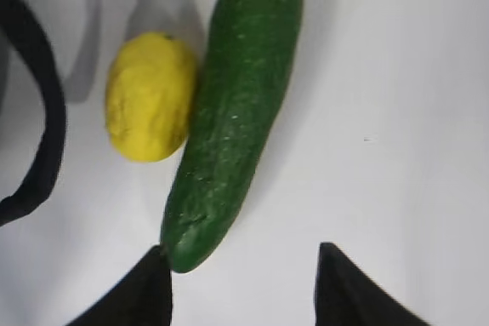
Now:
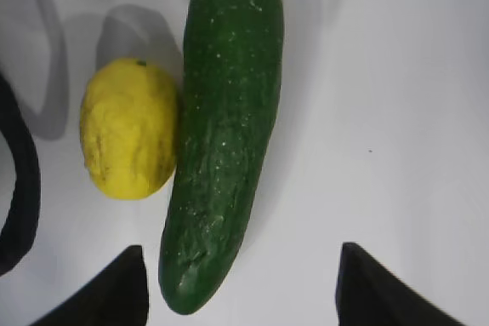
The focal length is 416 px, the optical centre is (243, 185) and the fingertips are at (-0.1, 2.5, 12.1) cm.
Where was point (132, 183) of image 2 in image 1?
[147, 146]
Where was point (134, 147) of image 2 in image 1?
[153, 113]
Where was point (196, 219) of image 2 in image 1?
[200, 183]
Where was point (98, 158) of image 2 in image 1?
[119, 120]
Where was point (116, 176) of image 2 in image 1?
[134, 138]
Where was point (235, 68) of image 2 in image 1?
[253, 49]
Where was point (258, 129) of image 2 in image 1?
[267, 107]
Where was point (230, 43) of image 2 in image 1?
[252, 26]
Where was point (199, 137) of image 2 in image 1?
[213, 109]
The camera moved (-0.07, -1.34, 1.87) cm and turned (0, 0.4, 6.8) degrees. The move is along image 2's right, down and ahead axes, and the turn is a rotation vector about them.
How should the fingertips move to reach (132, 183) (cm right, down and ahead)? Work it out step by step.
Match in image 1: (147, 146)
Lens distortion: small
With the camera's turn undone = (147, 146) rotated by (0, -0.4, -6.8) degrees = (140, 158)
Disparity in y = 158 - 183 = -25 px
Pixels from centre = 158 - 185 = -27 px
Depth = (focal length * move down - pixels from centre * move ahead) / disparity = (416 * (-1.34) - (-27) * 1.87) / (-25) = (-557.44 - (-50.49)) / (-25) = -506.95 / (-25) = 20.3 cm
Right of the camera = (x - centre x) * depth / focal length = (132 - 243) * 20.3 / 416 = -5.4 cm
Down from the camera = (y - centre y) * depth / focal length = (183 - 185) * 20.3 / 416 = -0.1 cm
Offset = (right, down, depth) - fingertips = (-5.4, -0.1, 20.3) - (-0.1, 2.5, 12.1) = (-5.3, -2.6, 8.2) cm
Between the fingers? no
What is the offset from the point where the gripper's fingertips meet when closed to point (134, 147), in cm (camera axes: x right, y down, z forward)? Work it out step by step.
Match in image 1: (153, 113)
Lens distortion: small
With the camera's turn undone = (153, 113) rotated by (0, -0.4, -6.8) degrees = (142, 124)
Disparity in y = 124 - 147 = -23 px
Pixels from centre = 124 - 185 = -61 px
Depth = (focal length * move down - pixels from centre * move ahead) / disparity = (416 * (-1.34) - (-61) * 1.87) / (-23) = (-557.44 - (-114.07)) / (-23) = -443.37 / (-23) = 19.3 cm
Right of the camera = (x - centre x) * depth / focal length = (134 - 243) * 19.3 / 416 = -5.1 cm
Down from the camera = (y - centre y) * depth / focal length = (147 - 185) * 19.3 / 416 = -1.8 cm
Offset = (right, down, depth) - fingertips = (-5.1, -1.8, 19.3) - (-0.1, 2.5, 12.1) = (-5.0, -4.3, 7.2) cm
Between the fingers? no
